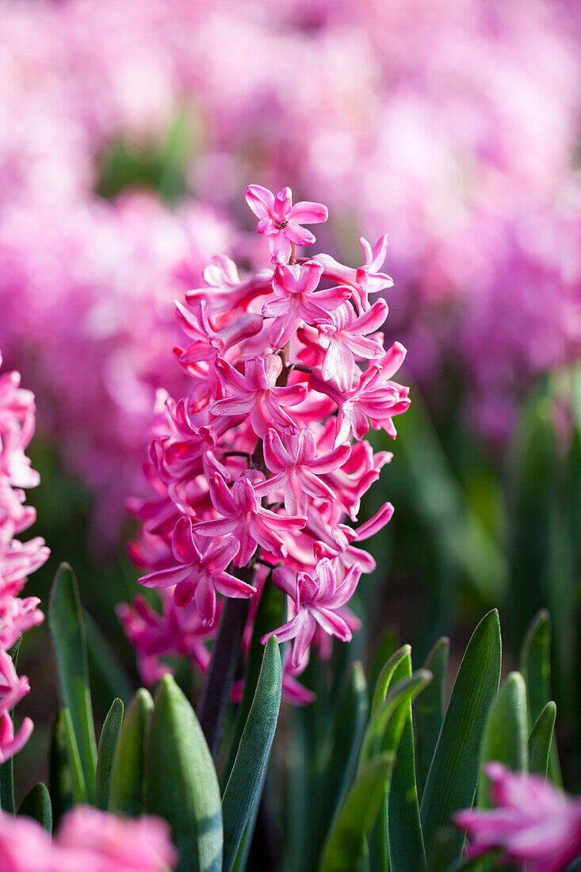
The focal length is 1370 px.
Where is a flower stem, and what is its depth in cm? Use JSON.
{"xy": [223, 667], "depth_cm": 46.2}
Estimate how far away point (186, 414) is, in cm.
43.8
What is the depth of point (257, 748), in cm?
43.5
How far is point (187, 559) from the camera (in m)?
0.435
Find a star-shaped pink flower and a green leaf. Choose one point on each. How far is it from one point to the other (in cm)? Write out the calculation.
Star-shaped pink flower: pixel (200, 572), depth ≈ 43.6 cm
Green leaf: pixel (74, 677), depth ≈ 50.0 cm
Gap across the image ≈ 6.7 cm
Depth gap = 50.0 - 43.6 = 6.4 cm
Straight-line distance = √(gap across the image² + depth gap²) = √(6.7² + 6.4²) = 9.3 cm
